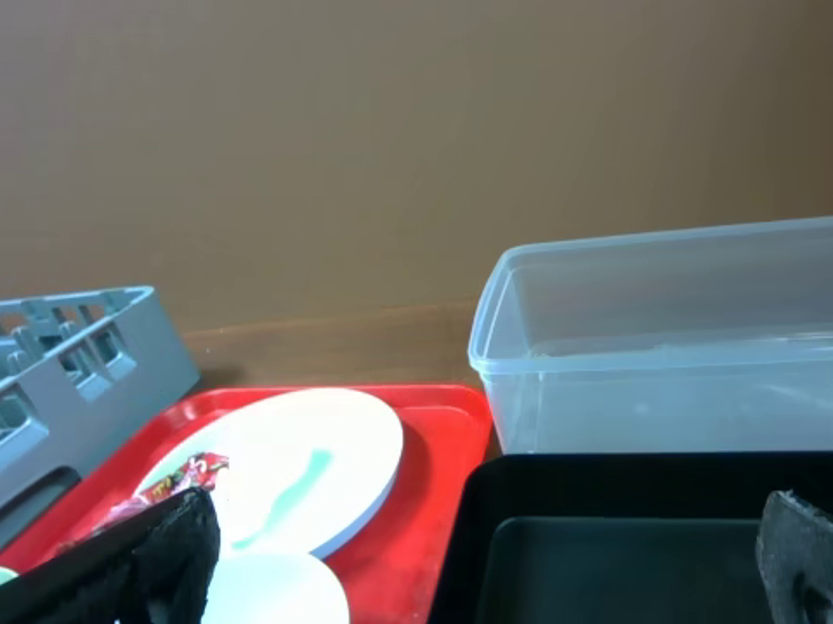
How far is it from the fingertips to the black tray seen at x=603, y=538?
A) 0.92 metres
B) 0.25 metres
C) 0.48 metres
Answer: B) 0.25 metres
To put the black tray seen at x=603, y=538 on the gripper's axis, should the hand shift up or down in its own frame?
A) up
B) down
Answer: B) down
